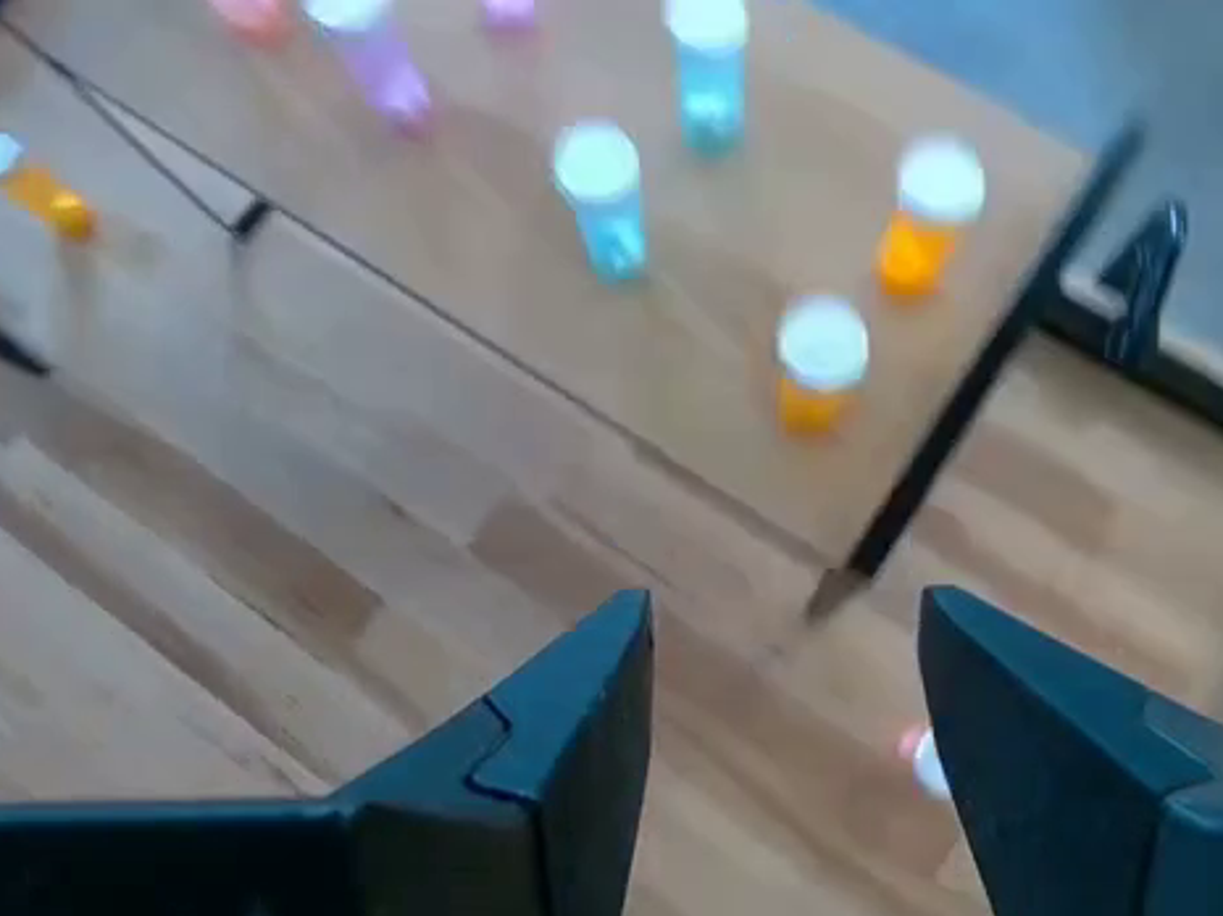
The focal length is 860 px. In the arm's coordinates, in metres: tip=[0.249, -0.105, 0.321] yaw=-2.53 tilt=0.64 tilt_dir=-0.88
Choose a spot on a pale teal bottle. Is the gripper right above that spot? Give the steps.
Pale teal bottle: at (711, 61)
Going straight down, the gripper lands at: (780, 692)
Gap right in the picture ≈ -0.022 m
Gap up in the picture ≈ 0.201 m
Picture right, in the arm's axes = (cos(yaw), sin(yaw)) = (cos(-2.53), sin(-2.53)) = (-0.819, -0.574)
Picture up, in the arm's axes = (-sin(yaw), cos(yaw)) = (0.574, -0.819)
Move = gap right × picture right + gap up × picture up = -0.022 × (-0.819, -0.574) + 0.201 × (0.574, -0.819) = (0.133, -0.152) m
Goal = tip + move = (0.249, -0.105) + (0.133, -0.152) = (0.382, -0.257) m
Length of the move = √(0.133² + (-0.152)²) = 0.202 m
Lined up (within 0.02 m)? 0.202 ≥ 0.02, so no
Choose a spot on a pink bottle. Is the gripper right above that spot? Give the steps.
Pink bottle: at (382, 64)
Going straight down, the gripper lands at: (780, 692)
Gap right in the picture ≈ -0.146 m
Gap up in the picture ≈ 0.220 m
Picture right, in the arm's axes = (cos(yaw), sin(yaw)) = (cos(-2.53), sin(-2.53)) = (-0.819, -0.574)
Picture up, in the arm's axes = (-sin(yaw), cos(yaw)) = (0.574, -0.819)
Move = gap right × picture right + gap up × picture up = -0.146 × (-0.819, -0.574) + 0.220 × (0.574, -0.819) = (0.246, -0.096) m
Goal = tip + move = (0.249, -0.105) + (0.246, -0.096) = (0.495, -0.201) m
Length of the move = √(0.246² + (-0.096)²) = 0.264 m
Lined up (within 0.02 m)? 0.264 ≥ 0.02, so no
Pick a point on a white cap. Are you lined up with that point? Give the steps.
White cap: at (821, 327)
Going straight down, the gripper lands at: (780, 692)
Gap right in the picture ≈ 0.012 m
Gap up in the picture ≈ 0.100 m
Picture right, in the arm's axes = (cos(yaw), sin(yaw)) = (cos(-2.53), sin(-2.53)) = (-0.819, -0.574)
Picture up, in the arm's axes = (-sin(yaw), cos(yaw)) = (0.574, -0.819)
Move = gap right × picture right + gap up × picture up = 0.012 × (-0.819, -0.574) + 0.100 × (0.574, -0.819) = (0.048, -0.089) m
Goal = tip + move = (0.249, -0.105) + (0.048, -0.089) = (0.297, -0.194) m
Length of the move = √(0.048² + (-0.089)²) = 0.101 m
Lined up (within 0.02 m)? 0.101 ≥ 0.02, so no
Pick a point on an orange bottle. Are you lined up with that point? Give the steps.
Orange bottle: at (940, 201)
Going straight down, the gripper lands at: (780, 692)
Gap right in the picture ≈ 0.050 m
Gap up in the picture ≈ 0.143 m
Picture right, in the arm's axes = (cos(yaw), sin(yaw)) = (cos(-2.53), sin(-2.53)) = (-0.819, -0.574)
Picture up, in the arm's axes = (-sin(yaw), cos(yaw)) = (0.574, -0.819)
Move = gap right × picture right + gap up × picture up = 0.050 × (-0.819, -0.574) + 0.143 × (0.574, -0.819) = (0.041, -0.146) m
Goal = tip + move = (0.249, -0.105) + (0.041, -0.146) = (0.290, -0.251) m
Length of the move = √(0.041² + (-0.146)²) = 0.152 m
Lined up (within 0.02 m)? 0.152 ≥ 0.02, so no
